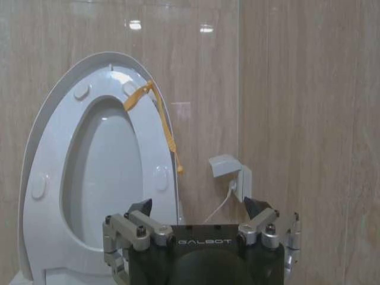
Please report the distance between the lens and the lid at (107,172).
approx. 18 in
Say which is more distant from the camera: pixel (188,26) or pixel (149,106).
pixel (188,26)
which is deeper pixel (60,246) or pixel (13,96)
pixel (13,96)
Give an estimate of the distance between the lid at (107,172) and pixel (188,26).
approx. 20 in
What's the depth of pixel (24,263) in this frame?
approx. 16 in
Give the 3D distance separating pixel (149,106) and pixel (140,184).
approx. 5 in
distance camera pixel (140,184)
approx. 18 in
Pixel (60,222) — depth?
approx. 16 in
